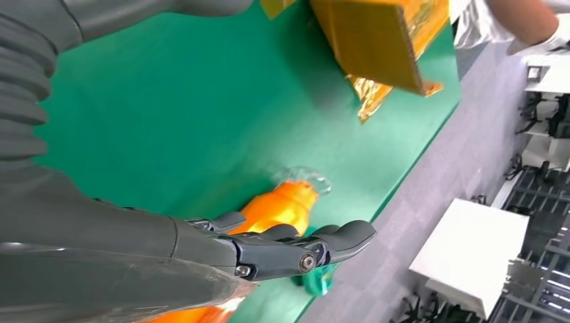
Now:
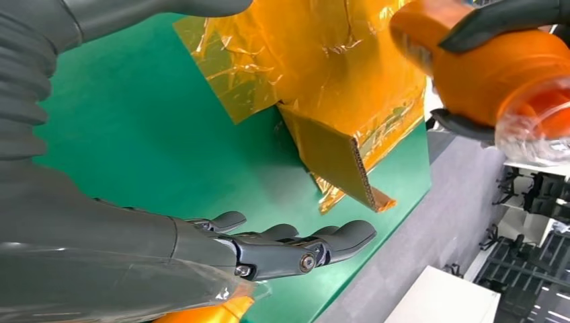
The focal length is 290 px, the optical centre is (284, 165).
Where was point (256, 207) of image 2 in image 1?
[300, 113]
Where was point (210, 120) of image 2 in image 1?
[246, 13]
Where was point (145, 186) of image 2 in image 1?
[195, 84]
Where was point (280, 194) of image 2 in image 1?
[320, 99]
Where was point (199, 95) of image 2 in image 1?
out of view
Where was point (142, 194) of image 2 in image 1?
[193, 92]
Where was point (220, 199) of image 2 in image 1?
[265, 102]
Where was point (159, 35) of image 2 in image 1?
out of view
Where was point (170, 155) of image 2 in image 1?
[213, 50]
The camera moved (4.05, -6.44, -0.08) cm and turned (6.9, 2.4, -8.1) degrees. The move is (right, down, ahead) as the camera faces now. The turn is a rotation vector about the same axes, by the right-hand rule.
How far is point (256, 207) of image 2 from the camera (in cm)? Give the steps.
Match in image 1: (300, 113)
Lens distortion: small
Without the rotation = (300, 113) rotated by (-6.9, -2.4, 8.1) degrees = (292, 150)
Disparity in y = 150 - 207 = -57 px
Pixels from centre = 150 - 165 = -15 px
Depth = (focal length * move down - pixels from centre * move ahead) / disparity = (290 * (-6.44) - (-15) * (-0.08)) / (-57) = (-1867.6 - 1.2) / (-57) = -1868.8 / (-57) = 32.8 cm
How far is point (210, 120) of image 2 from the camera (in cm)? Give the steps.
Match in image 1: (246, 13)
Lens distortion: small
Without the rotation = (246, 13) rotated by (-6.9, -2.4, 8.1) degrees = (254, 50)
Disparity in y = 50 - 120 = -70 px
Pixels from centre = 50 - 165 = -115 px
Depth = (focal length * move down - pixels from centre * move ahead) / disparity = (290 * (-6.44) - (-115) * (-0.08)) / (-70) = (-1867.6 - 9.2) / (-70) = -1876.8 / (-70) = 26.8 cm
